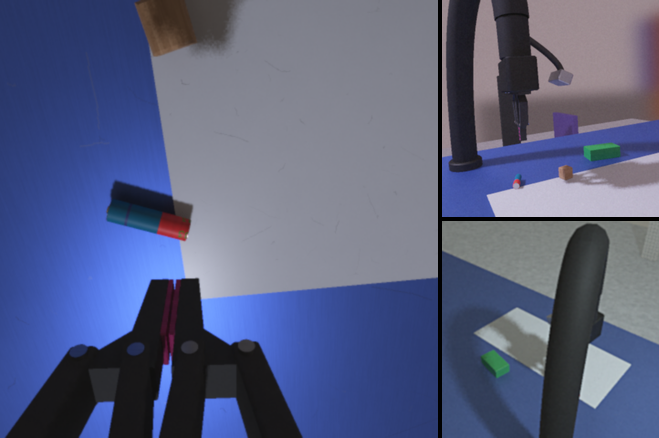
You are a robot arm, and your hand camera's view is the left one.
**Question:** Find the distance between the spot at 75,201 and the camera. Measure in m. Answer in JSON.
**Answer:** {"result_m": 0.227}

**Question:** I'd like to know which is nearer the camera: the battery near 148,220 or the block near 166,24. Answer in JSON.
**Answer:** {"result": "block"}

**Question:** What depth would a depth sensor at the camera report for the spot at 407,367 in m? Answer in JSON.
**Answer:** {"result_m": 0.297}

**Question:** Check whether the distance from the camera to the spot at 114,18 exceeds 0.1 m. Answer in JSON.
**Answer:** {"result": true}

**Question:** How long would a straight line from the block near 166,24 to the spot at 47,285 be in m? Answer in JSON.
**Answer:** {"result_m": 0.189}

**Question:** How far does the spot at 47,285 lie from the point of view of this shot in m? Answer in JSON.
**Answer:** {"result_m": 0.253}

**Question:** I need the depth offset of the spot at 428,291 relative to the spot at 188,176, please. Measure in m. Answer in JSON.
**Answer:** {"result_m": 0.045}

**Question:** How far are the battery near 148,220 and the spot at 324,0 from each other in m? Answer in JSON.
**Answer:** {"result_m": 0.151}

